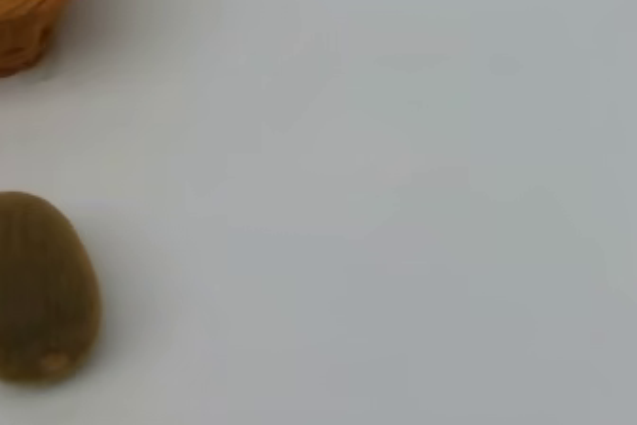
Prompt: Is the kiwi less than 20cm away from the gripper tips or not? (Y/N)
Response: N

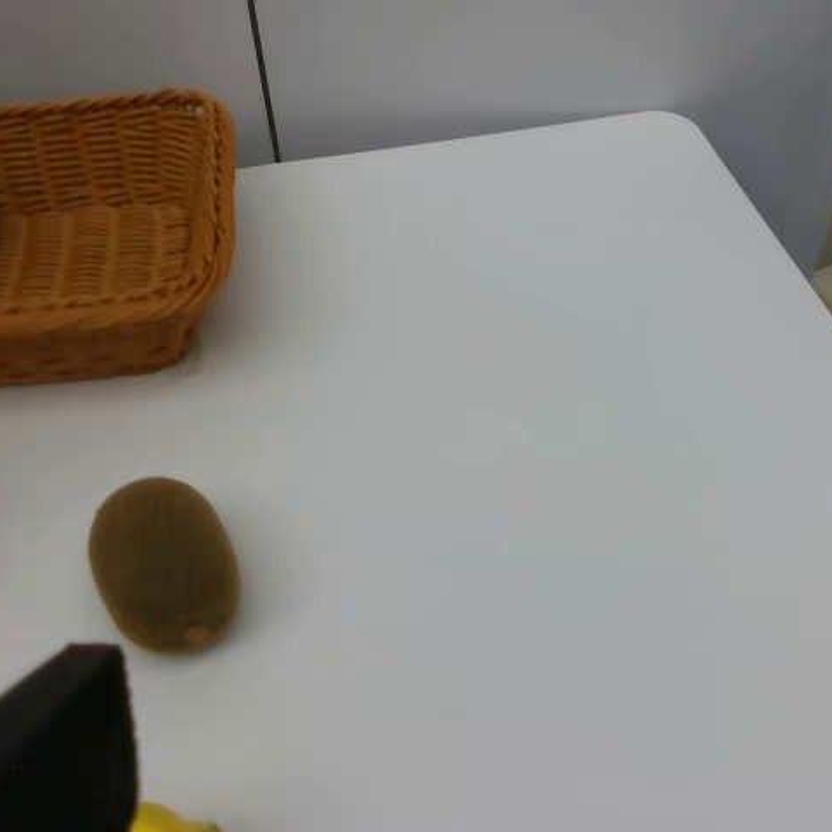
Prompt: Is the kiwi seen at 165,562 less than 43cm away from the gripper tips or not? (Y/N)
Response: Y

